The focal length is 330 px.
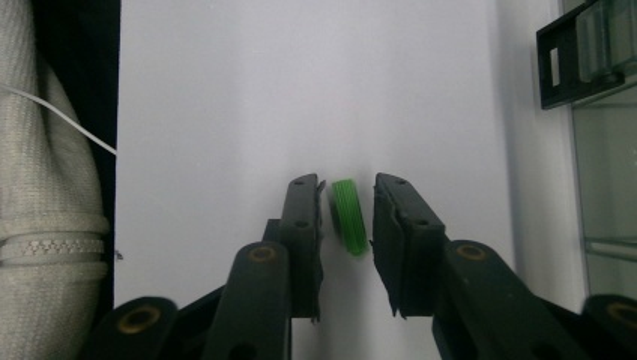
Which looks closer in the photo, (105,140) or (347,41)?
(347,41)

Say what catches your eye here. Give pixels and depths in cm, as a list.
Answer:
- small green ribbed disc [349, 218]: 10.7 cm
- light sleeve [47, 186]: 13.9 cm

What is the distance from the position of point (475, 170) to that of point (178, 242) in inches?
4.19

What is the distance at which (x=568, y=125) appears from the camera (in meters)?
0.11

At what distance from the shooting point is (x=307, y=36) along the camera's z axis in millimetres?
117

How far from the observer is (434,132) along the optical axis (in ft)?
0.38

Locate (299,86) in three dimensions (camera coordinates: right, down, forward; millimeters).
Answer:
(-6, -33, 116)

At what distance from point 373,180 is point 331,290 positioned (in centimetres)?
4.0

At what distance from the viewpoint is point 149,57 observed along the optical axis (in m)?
0.12

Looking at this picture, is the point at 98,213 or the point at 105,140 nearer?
the point at 98,213

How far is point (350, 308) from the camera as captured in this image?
0.364ft

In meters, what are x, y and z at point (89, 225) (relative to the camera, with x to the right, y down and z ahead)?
(-0.103, 0.021, 0.145)

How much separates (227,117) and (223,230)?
1.56 inches

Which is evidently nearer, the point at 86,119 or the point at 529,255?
the point at 529,255

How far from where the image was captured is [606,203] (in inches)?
4.39

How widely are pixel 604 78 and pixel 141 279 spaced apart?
0.15m

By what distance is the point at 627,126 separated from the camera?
113 millimetres

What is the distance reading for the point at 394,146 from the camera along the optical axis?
0.11 m
